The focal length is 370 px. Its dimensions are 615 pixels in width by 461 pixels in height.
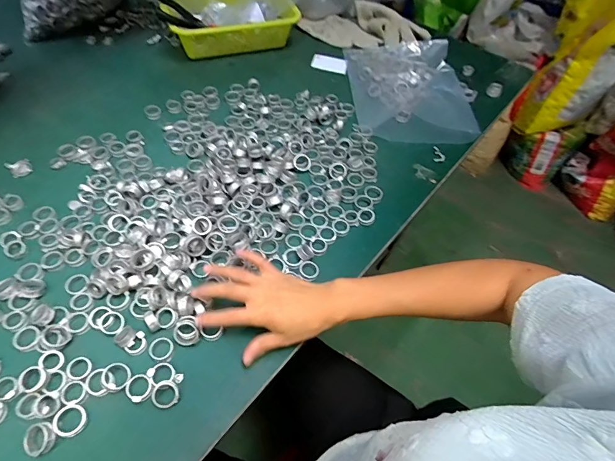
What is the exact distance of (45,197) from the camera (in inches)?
19.77

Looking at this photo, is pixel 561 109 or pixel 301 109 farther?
pixel 561 109

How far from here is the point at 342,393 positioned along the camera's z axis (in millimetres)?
562

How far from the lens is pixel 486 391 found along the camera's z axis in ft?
3.699

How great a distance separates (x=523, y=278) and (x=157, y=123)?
0.582 m

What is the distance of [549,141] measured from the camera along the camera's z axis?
1.603 m

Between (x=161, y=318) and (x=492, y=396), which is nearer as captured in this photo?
(x=161, y=318)

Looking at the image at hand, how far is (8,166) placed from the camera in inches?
20.44

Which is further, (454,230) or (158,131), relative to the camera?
(454,230)

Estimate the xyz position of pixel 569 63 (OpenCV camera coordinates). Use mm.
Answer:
(964, -621, 1421)

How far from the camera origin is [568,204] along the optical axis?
170.0cm

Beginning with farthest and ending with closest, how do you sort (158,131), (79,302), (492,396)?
(492,396), (158,131), (79,302)

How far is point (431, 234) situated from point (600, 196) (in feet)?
2.442

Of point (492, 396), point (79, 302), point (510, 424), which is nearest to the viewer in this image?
point (510, 424)

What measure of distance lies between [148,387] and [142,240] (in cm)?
18.0

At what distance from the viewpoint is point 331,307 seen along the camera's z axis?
40.1 cm

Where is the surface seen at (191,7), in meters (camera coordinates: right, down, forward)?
(-0.276, -0.525, 0.846)

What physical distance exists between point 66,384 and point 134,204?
240 mm

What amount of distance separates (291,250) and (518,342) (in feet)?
0.881

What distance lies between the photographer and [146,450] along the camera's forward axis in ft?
1.158

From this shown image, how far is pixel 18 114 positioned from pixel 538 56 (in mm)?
1804

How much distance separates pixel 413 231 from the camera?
1.506m

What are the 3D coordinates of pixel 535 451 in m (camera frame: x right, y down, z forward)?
(0.132, 0.129, 0.222)
